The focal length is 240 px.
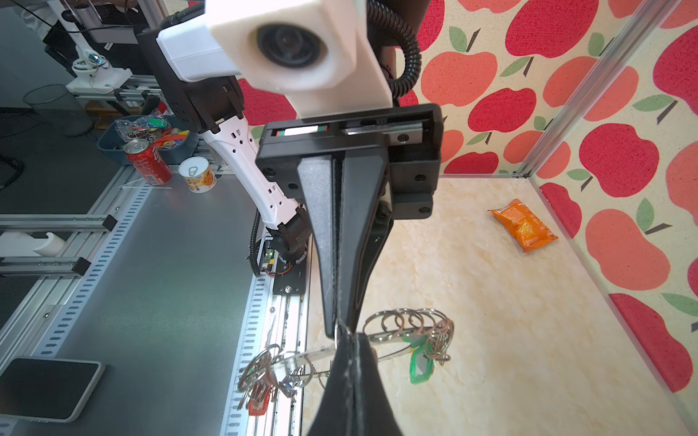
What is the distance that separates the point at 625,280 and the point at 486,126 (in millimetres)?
485

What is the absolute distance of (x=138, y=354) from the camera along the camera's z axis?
0.47 metres

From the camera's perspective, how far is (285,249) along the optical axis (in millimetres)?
487

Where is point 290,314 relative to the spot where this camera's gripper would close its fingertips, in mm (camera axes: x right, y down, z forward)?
(-132, 164, 429)

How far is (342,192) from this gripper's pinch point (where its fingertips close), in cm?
6.3

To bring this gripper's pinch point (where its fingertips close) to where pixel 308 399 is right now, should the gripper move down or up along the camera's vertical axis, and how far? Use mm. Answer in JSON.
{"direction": "down", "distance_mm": 274}

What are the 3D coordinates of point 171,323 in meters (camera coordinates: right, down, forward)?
(-0.372, 0.223, 0.500)

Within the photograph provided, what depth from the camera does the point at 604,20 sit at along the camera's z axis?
1.772ft

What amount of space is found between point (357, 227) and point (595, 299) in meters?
0.76

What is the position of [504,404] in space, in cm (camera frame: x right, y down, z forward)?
(28.1, 34.2, 45.2)

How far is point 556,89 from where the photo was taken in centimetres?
65.7

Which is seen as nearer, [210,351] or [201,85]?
[201,85]

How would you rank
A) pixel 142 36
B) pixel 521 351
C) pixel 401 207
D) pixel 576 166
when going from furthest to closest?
1. pixel 576 166
2. pixel 521 351
3. pixel 142 36
4. pixel 401 207

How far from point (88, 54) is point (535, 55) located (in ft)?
4.74

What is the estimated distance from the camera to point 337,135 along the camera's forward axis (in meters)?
0.13

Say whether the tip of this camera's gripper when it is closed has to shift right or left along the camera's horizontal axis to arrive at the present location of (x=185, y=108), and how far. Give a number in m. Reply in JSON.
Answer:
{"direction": "left", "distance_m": 0.232}

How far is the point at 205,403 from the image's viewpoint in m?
0.43

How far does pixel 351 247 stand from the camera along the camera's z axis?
114 mm

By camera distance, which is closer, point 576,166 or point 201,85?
point 201,85

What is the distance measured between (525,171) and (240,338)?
0.97 meters

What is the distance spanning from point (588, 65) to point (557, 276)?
0.50 meters

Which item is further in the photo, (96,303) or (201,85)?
(96,303)

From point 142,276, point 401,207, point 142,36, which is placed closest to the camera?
point 401,207

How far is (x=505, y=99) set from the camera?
0.67 meters

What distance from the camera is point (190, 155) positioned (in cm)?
77.8

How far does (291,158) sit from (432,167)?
78mm

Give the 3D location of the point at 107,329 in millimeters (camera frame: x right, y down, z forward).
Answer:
(-491, 227, 488)
